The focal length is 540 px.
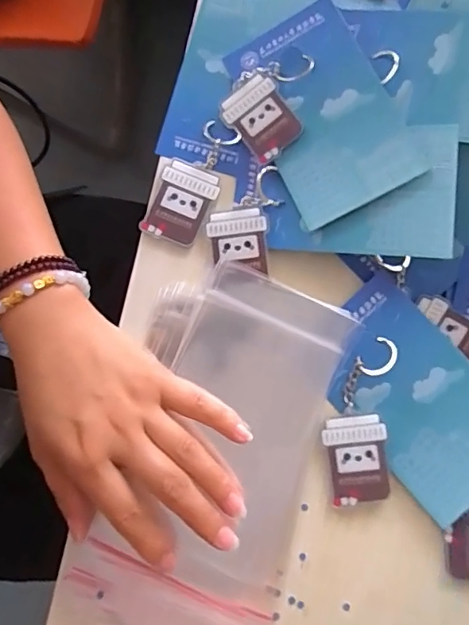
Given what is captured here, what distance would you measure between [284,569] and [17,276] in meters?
0.23

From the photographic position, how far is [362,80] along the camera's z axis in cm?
32.1

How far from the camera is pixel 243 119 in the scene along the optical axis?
1.111 feet

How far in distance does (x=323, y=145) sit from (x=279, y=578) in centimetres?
26.1

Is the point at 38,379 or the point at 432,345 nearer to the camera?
the point at 38,379

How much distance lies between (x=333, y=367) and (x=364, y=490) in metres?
0.07

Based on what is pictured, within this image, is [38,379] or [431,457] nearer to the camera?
[38,379]

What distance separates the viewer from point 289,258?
343 mm

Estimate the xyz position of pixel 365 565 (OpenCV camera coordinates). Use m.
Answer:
(0.077, 0.148, 0.338)

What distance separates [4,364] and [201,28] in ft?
0.96

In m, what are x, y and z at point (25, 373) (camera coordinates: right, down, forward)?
(-0.116, 0.033, 0.303)

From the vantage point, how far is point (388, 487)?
1.097 feet

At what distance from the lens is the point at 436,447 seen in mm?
332

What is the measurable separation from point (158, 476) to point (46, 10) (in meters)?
0.82

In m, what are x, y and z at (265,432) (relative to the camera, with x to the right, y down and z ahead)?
(0.019, 0.073, 0.342)

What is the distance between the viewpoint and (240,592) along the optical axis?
0.33 m

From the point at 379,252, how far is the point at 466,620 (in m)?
0.22

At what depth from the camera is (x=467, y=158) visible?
0.31 m

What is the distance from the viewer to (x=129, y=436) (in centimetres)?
29.9

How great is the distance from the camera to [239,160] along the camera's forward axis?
346 mm
